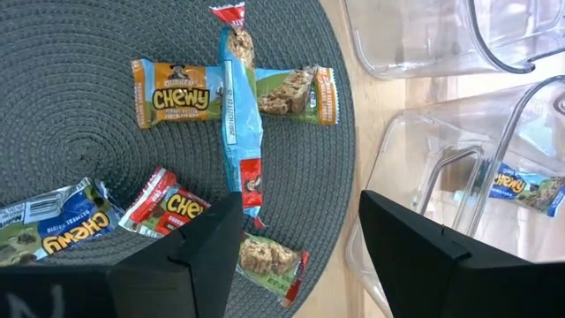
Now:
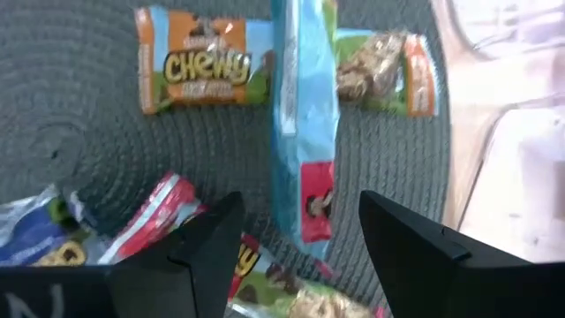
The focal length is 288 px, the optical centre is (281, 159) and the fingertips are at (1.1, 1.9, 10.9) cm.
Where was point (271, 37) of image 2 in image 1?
[221, 79]
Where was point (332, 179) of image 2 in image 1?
[260, 169]
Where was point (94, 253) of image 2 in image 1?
[113, 220]
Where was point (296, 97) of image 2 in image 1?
[234, 123]
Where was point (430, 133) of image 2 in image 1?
[340, 134]
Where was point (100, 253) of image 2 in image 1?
[117, 219]
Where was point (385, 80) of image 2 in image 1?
[301, 102]
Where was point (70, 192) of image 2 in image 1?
[99, 182]
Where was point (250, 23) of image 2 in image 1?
[208, 69]
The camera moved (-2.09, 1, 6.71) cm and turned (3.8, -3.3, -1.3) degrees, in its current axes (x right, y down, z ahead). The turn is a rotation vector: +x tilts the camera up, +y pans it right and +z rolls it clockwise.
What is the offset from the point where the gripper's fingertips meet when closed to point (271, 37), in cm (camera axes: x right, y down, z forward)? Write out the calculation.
Same point in image 1: (221, 79)
Lens distortion: small
Without the rotation = (221, 79) rotated by (-3.8, 3.3, 1.3) degrees = (241, 99)
Parallax in y = 99 - 37 = 62 px
Pixels from centre = 99 - 159 = -60 px
Depth = (focal length · move down - pixels from centre · move ahead) / parallax = (288 · 1 - (-60) · 6.71) / 62 = (288 - (-402.6)) / 62 = 690.6 / 62 = 11.1 cm
Right of the camera = (x - centre x) · depth / focal length = (271 - 281) · 11.1 / 288 = -0.4 cm
Down from the camera = (y - centre y) · depth / focal length = (37 - 159) · 11.1 / 288 = -4.7 cm
Offset = (right, down, depth) - fingertips = (-0.4, -4.7, 11.1) - (1.1, 1.9, 10.9) = (-1.5, -6.6, 0.2) cm
Is that point where the fingertips would close? no
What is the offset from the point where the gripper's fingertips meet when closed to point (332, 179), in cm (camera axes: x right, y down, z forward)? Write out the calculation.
Same point in image 1: (260, 169)
Lens distortion: small
Without the rotation = (260, 169) rotated by (-3.8, 3.3, 1.3) degrees = (276, 188)
Parallax in x = 276 - 332 = -56 px
Pixels from centre = 276 - 281 = -5 px
Depth = (focal length · move right - pixels from centre · move ahead) / parallax = (288 · (-2.09) - (-5) · 6.71) / (-56) = (-601.92 - (-33.55)) / (-56) = -568.37 / (-56) = 10.1 cm
Right of the camera = (x - centre x) · depth / focal length = (332 - 281) · 10.1 / 288 = 1.8 cm
Down from the camera = (y - centre y) · depth / focal length = (179 - 159) · 10.1 / 288 = 0.7 cm
Offset = (right, down, depth) - fingertips = (1.8, 0.7, 10.1) - (1.1, 1.9, 10.9) = (0.7, -1.2, -0.8) cm
Is that point where the fingertips would close? maybe
